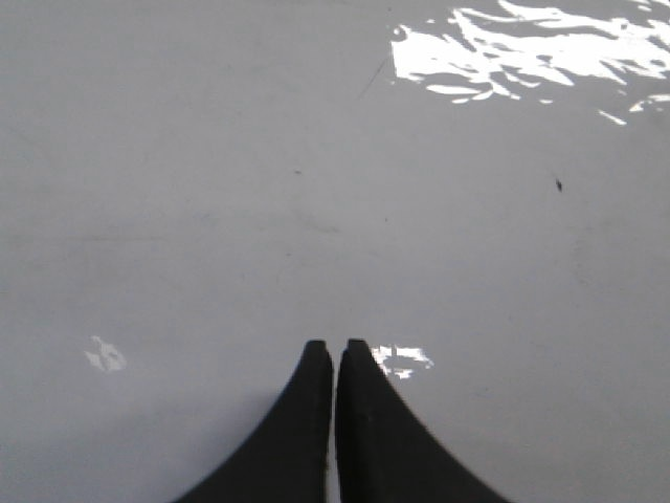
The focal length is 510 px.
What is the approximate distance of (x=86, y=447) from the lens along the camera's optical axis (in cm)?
14.6

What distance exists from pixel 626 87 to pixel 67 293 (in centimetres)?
17.9

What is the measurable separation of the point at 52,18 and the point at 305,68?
0.083 meters

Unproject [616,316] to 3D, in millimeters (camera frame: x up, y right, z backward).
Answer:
(-25, 80, -149)

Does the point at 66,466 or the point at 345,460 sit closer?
the point at 345,460

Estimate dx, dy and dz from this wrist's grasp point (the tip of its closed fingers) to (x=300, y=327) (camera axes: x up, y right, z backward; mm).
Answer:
(5, -10, -34)

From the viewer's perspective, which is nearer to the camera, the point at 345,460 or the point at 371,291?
the point at 345,460

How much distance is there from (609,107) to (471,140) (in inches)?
1.69

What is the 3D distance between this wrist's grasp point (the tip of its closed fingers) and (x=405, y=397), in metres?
0.039

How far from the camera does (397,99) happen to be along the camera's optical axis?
16.0 cm

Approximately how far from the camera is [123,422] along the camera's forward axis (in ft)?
0.483

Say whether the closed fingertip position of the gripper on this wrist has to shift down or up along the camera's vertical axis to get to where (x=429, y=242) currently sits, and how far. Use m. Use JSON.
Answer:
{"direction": "up", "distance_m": 0.029}

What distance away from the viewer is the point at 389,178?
157 millimetres

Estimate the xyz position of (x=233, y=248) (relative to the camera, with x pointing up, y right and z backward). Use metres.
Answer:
(-0.005, -0.030, -0.154)

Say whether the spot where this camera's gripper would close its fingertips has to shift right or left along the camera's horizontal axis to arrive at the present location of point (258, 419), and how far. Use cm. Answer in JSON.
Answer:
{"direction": "left", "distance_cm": 2.1}

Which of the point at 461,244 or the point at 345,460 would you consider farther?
the point at 461,244

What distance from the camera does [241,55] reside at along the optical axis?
0.164 m

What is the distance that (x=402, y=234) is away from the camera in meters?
0.154

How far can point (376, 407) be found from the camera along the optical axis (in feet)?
0.278

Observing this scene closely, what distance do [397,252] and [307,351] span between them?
2.25 inches

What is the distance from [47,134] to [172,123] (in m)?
0.038

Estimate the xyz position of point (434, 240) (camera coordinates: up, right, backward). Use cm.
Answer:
(-0.3, 3.0, -15.4)

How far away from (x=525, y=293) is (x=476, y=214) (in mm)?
27

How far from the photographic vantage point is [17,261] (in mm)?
155

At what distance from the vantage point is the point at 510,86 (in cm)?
16.0
